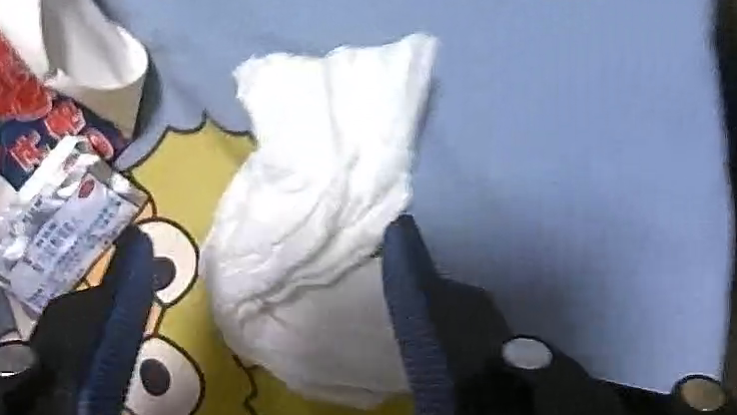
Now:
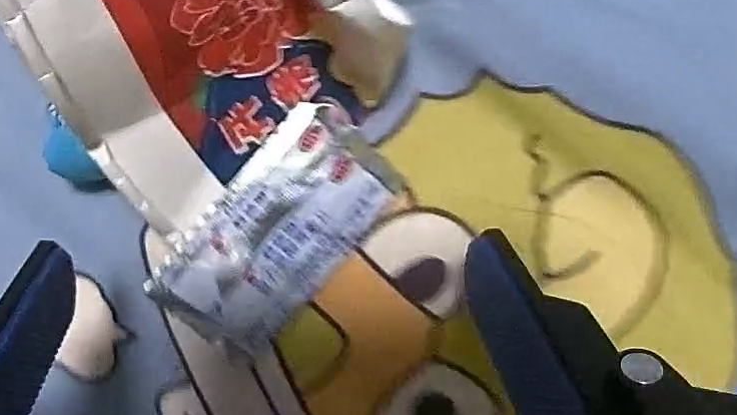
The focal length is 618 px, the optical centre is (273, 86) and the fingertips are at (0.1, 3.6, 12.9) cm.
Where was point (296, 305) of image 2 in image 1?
[67, 281]
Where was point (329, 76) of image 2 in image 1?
[94, 115]
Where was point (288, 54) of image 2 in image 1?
[57, 102]
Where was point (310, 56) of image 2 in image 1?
[74, 102]
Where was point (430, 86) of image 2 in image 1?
[175, 121]
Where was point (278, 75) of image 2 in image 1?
[51, 116]
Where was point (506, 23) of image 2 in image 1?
[220, 76]
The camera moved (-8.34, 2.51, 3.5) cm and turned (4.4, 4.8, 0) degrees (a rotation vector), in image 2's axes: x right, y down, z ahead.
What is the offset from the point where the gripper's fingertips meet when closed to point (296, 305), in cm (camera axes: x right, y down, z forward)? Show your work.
Same point in image 1: (67, 281)
Lens distortion: too large to triangulate
Estimated depth ≈ 13.4 cm
Right of the camera ≈ 0.5 cm
Down from the camera ≈ 5.0 cm
From the fingertips = (right, down, depth) − fingertips = (0.5, 5.0, 13.4) − (0.1, 3.6, 12.9) = (0.4, 1.4, 0.5) cm
If I closed now, would that point be between the fingertips? maybe
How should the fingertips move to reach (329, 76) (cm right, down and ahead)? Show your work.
Same point in image 1: (94, 115)
Lens distortion: small
Without the rotation = (94, 115) rotated by (-4.4, -4.8, 0) degrees = (35, 164)
Shift in x = 35 − 329 = -294 px
Pixels from centre = 35 − 273 = -238 px
Depth = (focal length × move right − pixels from centre × move ahead) ÷ shift = (618 × (-8.34) − (-238) × 3.5) ÷ (-294) = (-5154.12 − (-833)) ÷ (-294) = -4321.12 ÷ (-294) = 14.7 cm
Right of the camera = (x − centre x) × depth ÷ focal length = (329 − 273) × 14.7 ÷ 618 = 1.3 cm
Down from the camera = (y − centre y) × depth ÷ focal length = (76 − 86) × 14.7 ÷ 618 = -0.2 cm
From the fingertips = (right, down, depth) − fingertips = (1.3, -0.2, 14.7) − (0.1, 3.6, 12.9) = (1.2, -3.8, 1.8) cm
If I closed now, would that point be between the fingertips? no
